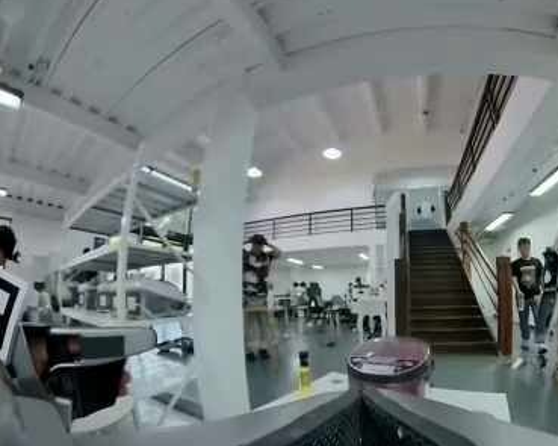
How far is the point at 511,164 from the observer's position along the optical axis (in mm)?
1770

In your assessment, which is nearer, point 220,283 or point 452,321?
point 220,283

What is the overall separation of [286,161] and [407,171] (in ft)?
14.484

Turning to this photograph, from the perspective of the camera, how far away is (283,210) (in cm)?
854.5

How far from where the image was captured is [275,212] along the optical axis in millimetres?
8690

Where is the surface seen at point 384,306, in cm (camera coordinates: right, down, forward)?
(136.4, 108.5, 264.1)

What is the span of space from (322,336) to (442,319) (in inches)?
90.95

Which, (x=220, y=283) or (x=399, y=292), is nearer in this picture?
(x=220, y=283)

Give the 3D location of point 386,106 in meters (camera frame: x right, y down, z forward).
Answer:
(2.822, -3.546, 6.052)

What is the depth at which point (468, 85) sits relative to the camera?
14.059 ft

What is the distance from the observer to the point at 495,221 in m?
3.080

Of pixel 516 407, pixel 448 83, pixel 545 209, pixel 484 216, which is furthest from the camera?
pixel 448 83

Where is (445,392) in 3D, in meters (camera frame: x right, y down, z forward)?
(0.572, 0.614, 0.524)

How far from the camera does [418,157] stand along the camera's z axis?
6502mm

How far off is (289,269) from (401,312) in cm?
563.1

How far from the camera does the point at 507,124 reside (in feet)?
5.220

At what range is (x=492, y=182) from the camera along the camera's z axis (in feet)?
7.361

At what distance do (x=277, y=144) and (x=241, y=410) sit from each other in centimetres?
790.1

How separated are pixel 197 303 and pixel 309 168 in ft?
24.816

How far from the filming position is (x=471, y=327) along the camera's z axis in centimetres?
212.3

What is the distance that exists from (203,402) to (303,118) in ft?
23.684

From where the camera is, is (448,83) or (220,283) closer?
(220,283)

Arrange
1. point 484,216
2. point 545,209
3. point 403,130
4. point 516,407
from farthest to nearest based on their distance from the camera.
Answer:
point 403,130 > point 484,216 > point 545,209 > point 516,407
